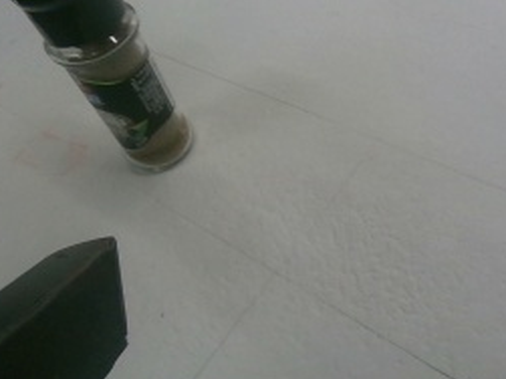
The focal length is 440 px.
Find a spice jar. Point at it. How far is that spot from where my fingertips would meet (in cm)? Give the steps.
Where the fingertips would meet: at (334, 251), depth ≈ 11.2 cm
Spice jar: at (111, 79), depth ≈ 19.3 cm
Ahead = object depth − fingertip depth = 19.3 − 11.2 = 8.1 cm
Right of the fingertips ≈ -9.2 cm
Down from the fingertips ≈ -7.1 cm
Distance = √(ahead² + right² + down²) = √(8.1² + (-9.2)² + (-7.1)²) = 14.2 cm
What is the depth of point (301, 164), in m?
0.235
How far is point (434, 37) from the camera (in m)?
0.273
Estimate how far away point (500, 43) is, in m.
0.261
